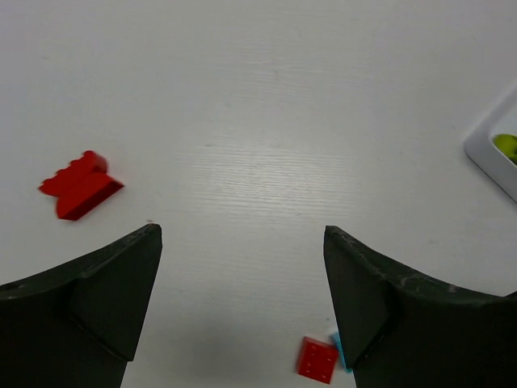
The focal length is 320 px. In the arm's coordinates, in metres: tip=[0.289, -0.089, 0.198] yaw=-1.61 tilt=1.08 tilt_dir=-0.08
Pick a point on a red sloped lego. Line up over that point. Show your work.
Red sloped lego: at (81, 184)
Going straight down, the gripper lands at: (236, 247)
Offset right in the picture ≈ -0.150 m
Offset up in the picture ≈ 0.058 m
Picture right, in the arm's axes = (cos(yaw), sin(yaw)) = (cos(-1.61), sin(-1.61)) = (-0.039, -0.999)
Picture up, in the arm's axes = (-sin(yaw), cos(yaw)) = (0.999, -0.039)
Move = offset right × picture right + offset up × picture up = -0.150 × (-0.039, -0.999) + 0.058 × (0.999, -0.039) = (0.064, 0.148) m
New position = tip + move = (0.289, -0.089) + (0.064, 0.148) = (0.353, 0.059) m
Distance to move = √(0.064² + 0.148²) = 0.161 m
Already lined up (within 0.02 m)? 0.161 ≥ 0.02, so no
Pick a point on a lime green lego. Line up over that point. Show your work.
Lime green lego: at (506, 146)
Going straight down, the gripper lands at: (236, 247)
Offset right in the picture ≈ 0.286 m
Offset up in the picture ≈ 0.103 m
Picture right, in the arm's axes = (cos(yaw), sin(yaw)) = (cos(-1.61), sin(-1.61)) = (-0.039, -0.999)
Picture up, in the arm's axes = (-sin(yaw), cos(yaw)) = (0.999, -0.039)
Move = offset right × picture right + offset up × picture up = 0.286 × (-0.039, -0.999) + 0.103 × (0.999, -0.039) = (0.092, -0.290) m
New position = tip + move = (0.289, -0.089) + (0.092, -0.290) = (0.381, -0.379) m
Distance to move = √(0.092² + (-0.290)²) = 0.304 m
Already lined up (within 0.02 m)? 0.304 ≥ 0.02, so no
